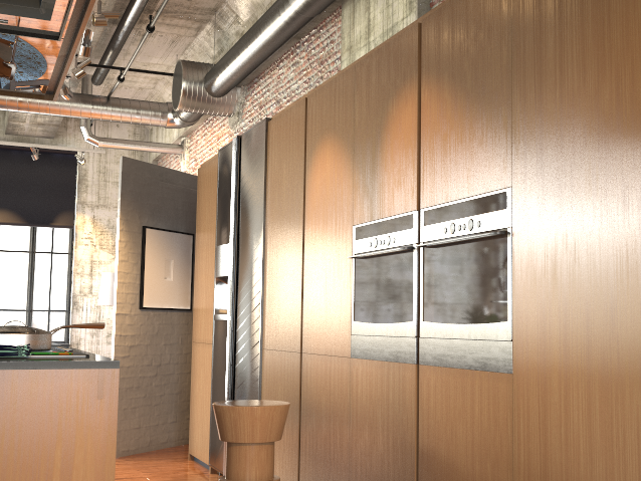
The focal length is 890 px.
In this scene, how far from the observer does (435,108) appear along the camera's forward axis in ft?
14.7

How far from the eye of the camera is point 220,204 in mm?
8403

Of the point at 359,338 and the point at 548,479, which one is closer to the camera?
the point at 548,479

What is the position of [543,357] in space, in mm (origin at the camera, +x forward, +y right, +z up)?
(3500, 886, -469)

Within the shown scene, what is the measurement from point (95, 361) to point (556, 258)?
1754 millimetres

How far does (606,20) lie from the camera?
3227mm

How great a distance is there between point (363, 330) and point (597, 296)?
7.05ft

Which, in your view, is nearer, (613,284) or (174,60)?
(613,284)

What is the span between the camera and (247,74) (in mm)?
10254

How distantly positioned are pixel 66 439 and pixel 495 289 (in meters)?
1.88

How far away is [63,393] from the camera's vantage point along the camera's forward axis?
2.94m

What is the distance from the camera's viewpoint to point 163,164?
1612 centimetres

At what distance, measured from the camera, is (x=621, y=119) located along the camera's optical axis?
3.12 metres

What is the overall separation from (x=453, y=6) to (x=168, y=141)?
37.4ft

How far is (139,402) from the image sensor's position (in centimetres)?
965

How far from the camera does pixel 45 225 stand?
53.0ft

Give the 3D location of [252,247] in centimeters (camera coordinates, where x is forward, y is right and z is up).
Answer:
(734, -55, -6)

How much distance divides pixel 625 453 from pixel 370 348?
7.22 feet

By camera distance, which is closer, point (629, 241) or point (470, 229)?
point (629, 241)

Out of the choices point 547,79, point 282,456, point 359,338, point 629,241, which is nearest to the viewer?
point 629,241

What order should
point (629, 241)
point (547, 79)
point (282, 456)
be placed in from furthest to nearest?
point (282, 456), point (547, 79), point (629, 241)

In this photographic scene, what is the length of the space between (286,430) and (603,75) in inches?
154

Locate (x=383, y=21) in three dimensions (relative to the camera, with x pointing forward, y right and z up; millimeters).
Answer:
(7113, 505, 1757)
